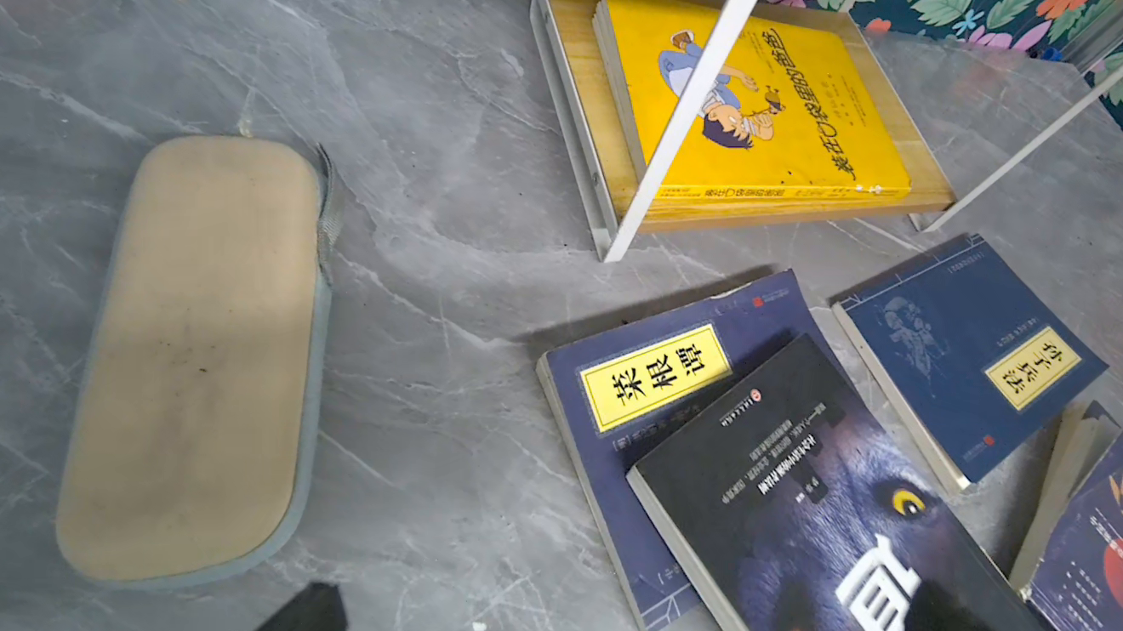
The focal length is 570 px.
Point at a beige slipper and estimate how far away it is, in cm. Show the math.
Position in the image: (197, 357)
Edges: (169, 587), (245, 134)
Apparent size = √((245 − 169)² + (587 − 134)²) = 459 px
Actual size ≈ 17.6 cm
Depth = focal length × actual size / apparent size = 570 × 17.6 / 459 = 21.9 cm
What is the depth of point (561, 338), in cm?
31.8
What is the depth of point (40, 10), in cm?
30.7
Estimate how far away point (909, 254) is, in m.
0.45
